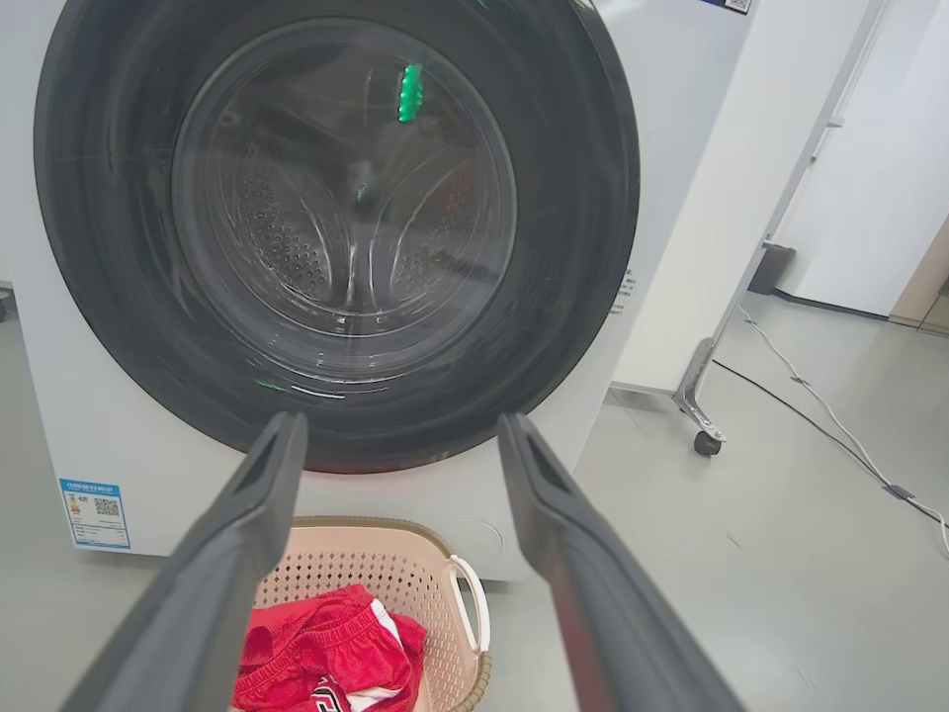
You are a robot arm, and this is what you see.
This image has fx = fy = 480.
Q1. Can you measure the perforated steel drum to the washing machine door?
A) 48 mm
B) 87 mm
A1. A

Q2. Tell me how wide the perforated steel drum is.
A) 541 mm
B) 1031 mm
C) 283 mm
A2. C

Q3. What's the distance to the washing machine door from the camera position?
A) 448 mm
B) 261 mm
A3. A

